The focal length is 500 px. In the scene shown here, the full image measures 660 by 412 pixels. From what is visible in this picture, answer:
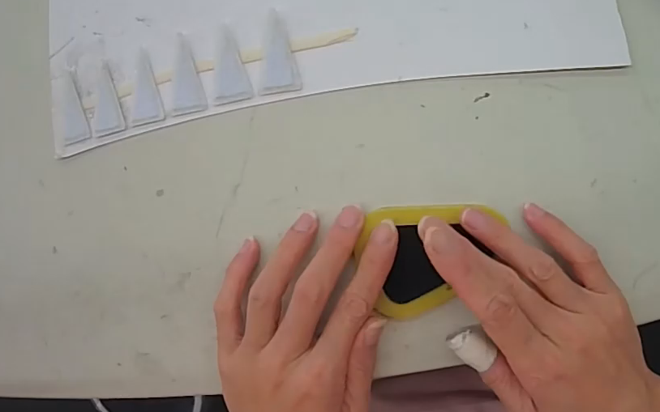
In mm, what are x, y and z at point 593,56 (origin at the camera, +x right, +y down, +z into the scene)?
(148, -86, 244)

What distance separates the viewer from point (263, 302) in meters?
0.253

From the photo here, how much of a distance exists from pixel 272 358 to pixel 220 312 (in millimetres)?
40

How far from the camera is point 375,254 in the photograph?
260mm

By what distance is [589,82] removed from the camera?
249 mm

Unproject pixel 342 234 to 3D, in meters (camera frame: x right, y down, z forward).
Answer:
(0.007, 0.015, 0.262)

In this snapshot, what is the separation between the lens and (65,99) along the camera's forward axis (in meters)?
0.297

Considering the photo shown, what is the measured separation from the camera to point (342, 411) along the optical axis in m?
0.260

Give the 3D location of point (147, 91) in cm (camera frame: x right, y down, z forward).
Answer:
(-11.2, -7.0, 28.6)

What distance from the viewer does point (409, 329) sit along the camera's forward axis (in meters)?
0.275

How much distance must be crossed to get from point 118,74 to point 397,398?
12.13 inches

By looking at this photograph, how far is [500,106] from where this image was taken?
26.0 centimetres

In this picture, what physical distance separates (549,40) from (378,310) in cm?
18.1

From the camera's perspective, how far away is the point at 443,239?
0.230 m

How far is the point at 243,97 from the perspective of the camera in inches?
10.95
